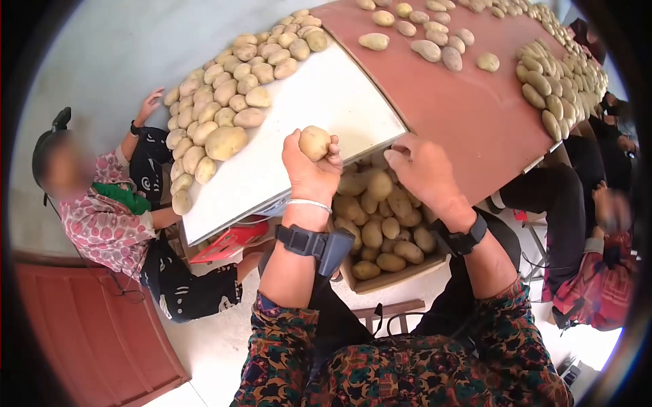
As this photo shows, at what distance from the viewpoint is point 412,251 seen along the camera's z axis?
0.510 meters

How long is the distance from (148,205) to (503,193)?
4.282ft

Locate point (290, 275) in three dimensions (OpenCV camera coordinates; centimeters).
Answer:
(-4.9, 9.3, 26.6)

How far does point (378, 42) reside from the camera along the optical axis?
36.1cm

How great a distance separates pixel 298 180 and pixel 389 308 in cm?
63.2

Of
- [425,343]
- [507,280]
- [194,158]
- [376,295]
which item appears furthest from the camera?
[376,295]

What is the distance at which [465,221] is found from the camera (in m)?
0.217

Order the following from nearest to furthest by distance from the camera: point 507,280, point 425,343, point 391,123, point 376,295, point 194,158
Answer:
point 507,280
point 425,343
point 391,123
point 194,158
point 376,295

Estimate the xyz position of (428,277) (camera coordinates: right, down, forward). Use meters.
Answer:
(0.384, 0.268, 0.687)

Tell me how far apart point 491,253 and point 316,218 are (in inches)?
9.74

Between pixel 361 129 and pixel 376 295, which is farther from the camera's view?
pixel 376 295

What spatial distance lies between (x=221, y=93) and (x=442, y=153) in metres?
0.534

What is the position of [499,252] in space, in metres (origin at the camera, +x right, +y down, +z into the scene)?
(0.234, 0.062, 0.206)

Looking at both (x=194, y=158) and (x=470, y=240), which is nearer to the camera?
(x=470, y=240)

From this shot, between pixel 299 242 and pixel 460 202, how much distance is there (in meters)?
0.215

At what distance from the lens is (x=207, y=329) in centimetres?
82.4

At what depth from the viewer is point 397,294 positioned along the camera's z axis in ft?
2.287

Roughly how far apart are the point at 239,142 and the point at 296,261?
0.989ft

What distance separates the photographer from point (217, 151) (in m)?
0.409

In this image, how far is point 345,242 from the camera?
0.887 feet

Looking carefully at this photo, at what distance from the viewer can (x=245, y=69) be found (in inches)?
17.20

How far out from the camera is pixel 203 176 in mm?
428

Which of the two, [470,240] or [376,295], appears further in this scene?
[376,295]
